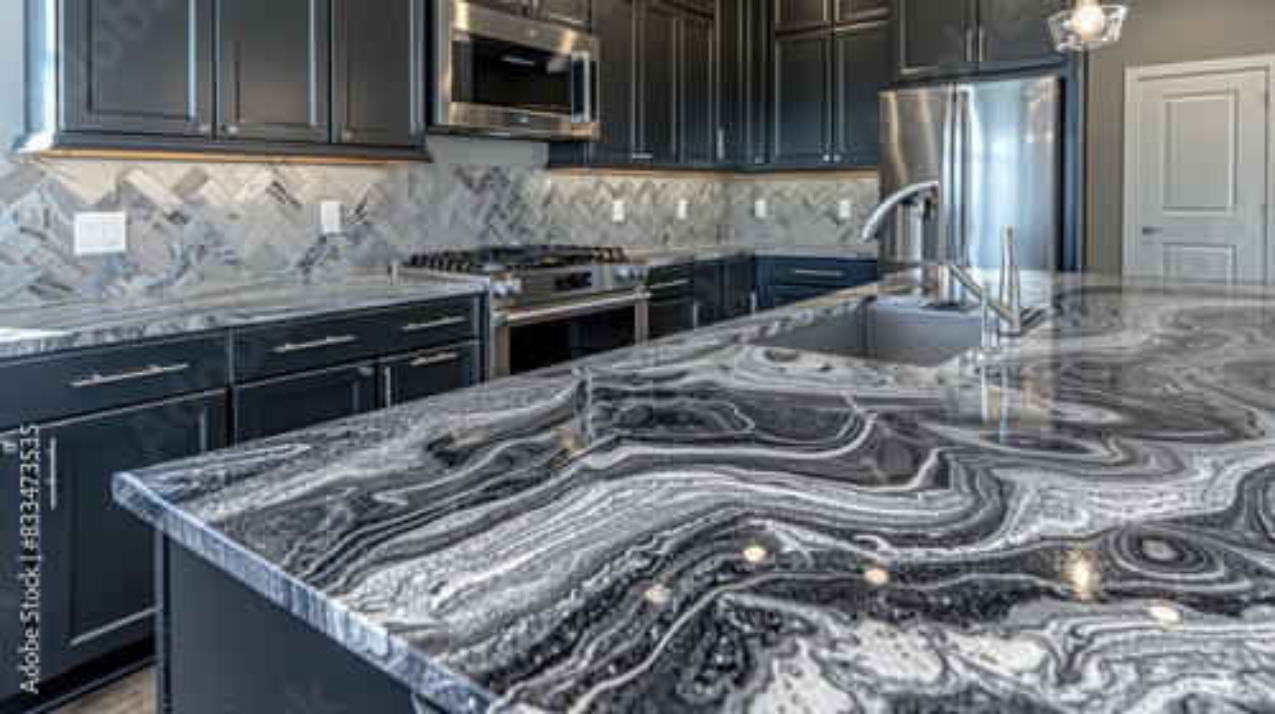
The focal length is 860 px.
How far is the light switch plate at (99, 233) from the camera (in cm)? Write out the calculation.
Edges: (72, 233), (126, 233)
True size ≈ 16.4 cm
Size in the image = 126 - 72 = 54 px
Distance from the camera = focal length * true size / size in the image = 860 * 16.4 / 54 = 261.2 cm
